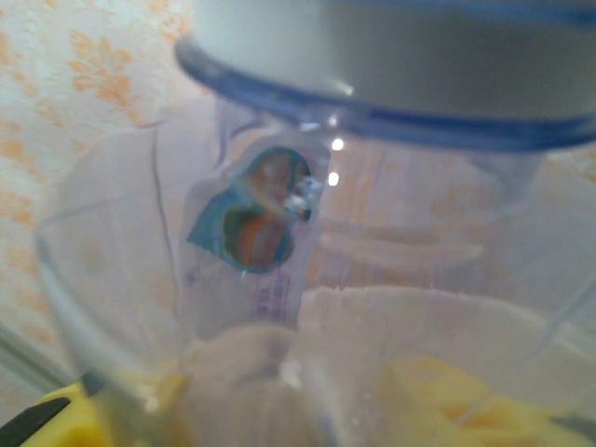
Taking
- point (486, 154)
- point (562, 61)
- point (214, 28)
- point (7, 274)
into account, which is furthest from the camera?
point (7, 274)

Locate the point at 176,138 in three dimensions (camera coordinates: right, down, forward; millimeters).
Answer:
(-98, -64, 284)

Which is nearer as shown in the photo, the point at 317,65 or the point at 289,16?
the point at 289,16

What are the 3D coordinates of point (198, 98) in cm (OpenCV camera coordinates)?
(-7.3, -8.6, 25.6)

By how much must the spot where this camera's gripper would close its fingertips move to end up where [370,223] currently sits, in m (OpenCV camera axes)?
(0.053, -0.032, 0.193)

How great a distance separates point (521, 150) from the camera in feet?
0.774

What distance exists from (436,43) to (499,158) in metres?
0.089

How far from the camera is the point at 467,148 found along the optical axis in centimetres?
24.7

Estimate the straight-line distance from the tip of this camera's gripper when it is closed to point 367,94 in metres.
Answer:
0.199

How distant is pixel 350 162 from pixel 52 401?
0.776 feet

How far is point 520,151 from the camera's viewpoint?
0.237 metres

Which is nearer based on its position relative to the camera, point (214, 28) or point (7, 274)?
point (214, 28)

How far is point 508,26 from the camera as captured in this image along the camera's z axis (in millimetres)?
196

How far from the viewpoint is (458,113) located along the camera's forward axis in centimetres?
23.5

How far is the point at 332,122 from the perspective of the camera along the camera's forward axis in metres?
0.262

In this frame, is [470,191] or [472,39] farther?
[470,191]

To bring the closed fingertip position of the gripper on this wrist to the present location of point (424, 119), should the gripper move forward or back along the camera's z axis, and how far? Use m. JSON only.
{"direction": "forward", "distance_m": 0.151}

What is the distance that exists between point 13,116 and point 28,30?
86 mm

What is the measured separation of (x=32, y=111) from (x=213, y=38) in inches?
7.04

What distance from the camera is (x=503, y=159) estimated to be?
0.800 ft

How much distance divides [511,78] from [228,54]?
0.174 metres

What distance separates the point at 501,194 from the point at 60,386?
29.29 inches

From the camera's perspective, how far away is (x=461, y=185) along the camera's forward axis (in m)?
0.261

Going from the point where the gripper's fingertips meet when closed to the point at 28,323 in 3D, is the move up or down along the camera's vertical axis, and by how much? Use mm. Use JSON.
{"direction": "down", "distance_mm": 121}

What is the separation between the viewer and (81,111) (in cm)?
28.3

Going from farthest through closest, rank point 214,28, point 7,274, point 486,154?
1. point 7,274
2. point 486,154
3. point 214,28

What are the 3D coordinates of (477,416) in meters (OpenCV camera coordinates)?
(0.029, 0.033, 0.060)
